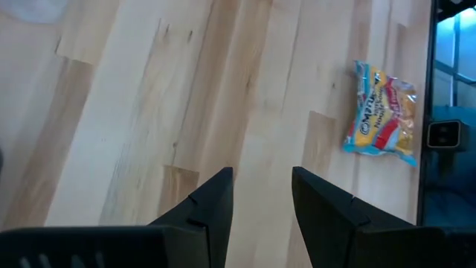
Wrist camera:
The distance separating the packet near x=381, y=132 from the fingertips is 12.0 inches.
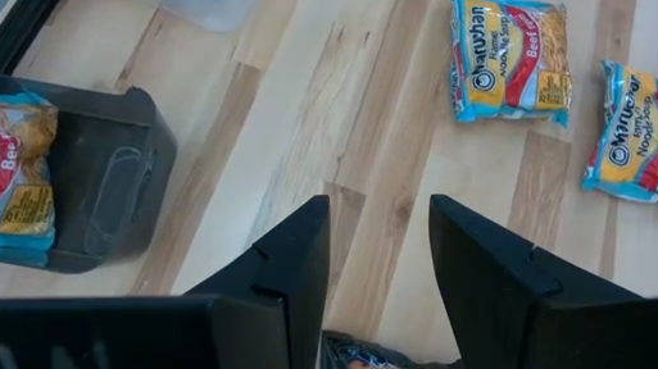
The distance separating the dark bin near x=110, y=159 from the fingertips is 13.7 inches.
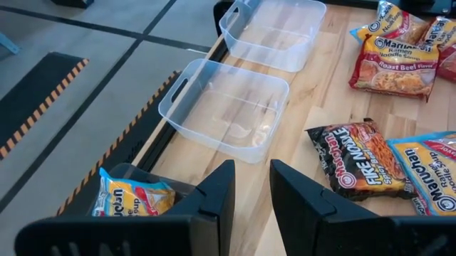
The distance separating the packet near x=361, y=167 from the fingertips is 11.5 inches.
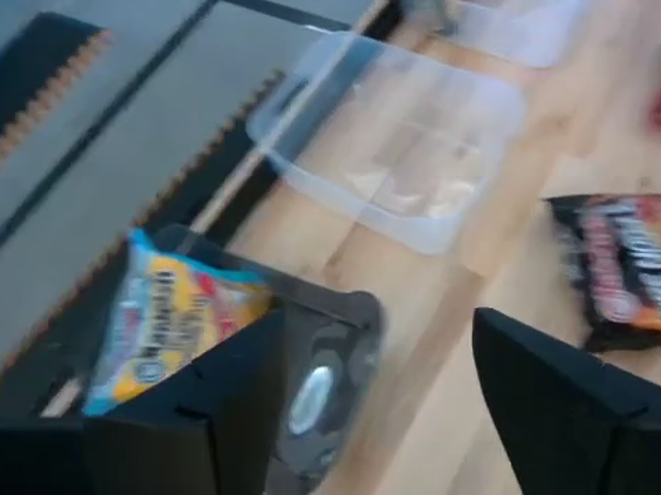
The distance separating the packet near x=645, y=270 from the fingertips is 11.7 inches.
